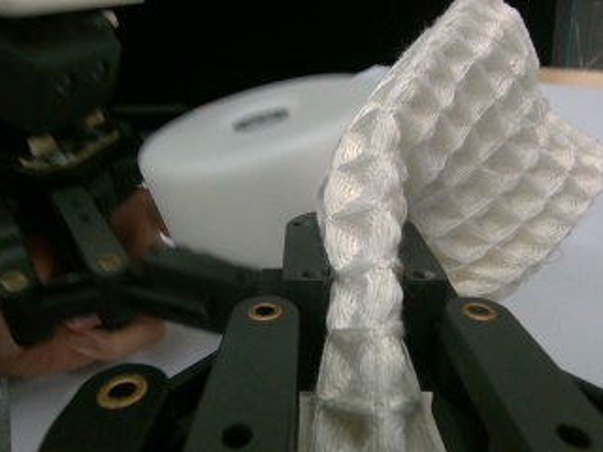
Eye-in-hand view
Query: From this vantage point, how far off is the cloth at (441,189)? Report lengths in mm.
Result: 121
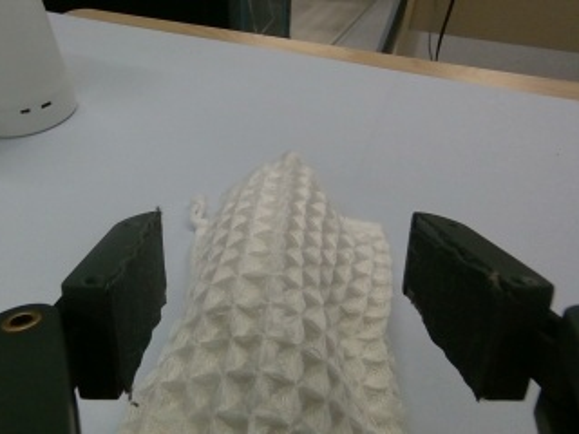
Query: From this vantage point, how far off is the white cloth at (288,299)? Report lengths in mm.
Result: 126
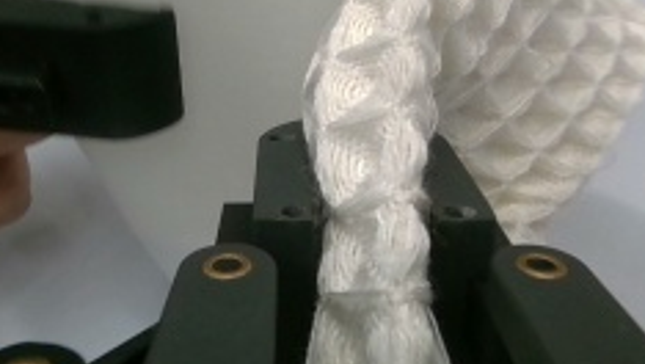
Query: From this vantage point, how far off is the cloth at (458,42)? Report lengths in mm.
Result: 107
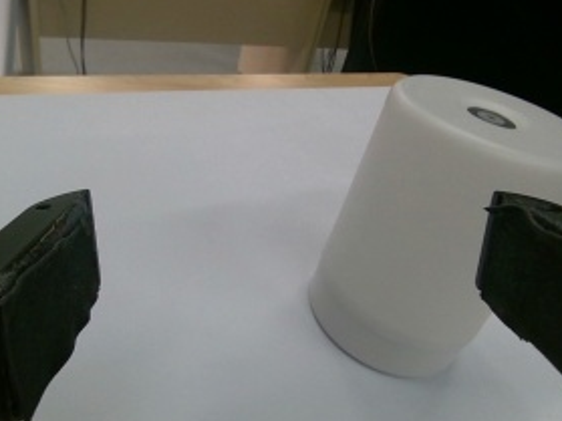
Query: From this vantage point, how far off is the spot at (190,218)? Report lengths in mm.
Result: 275
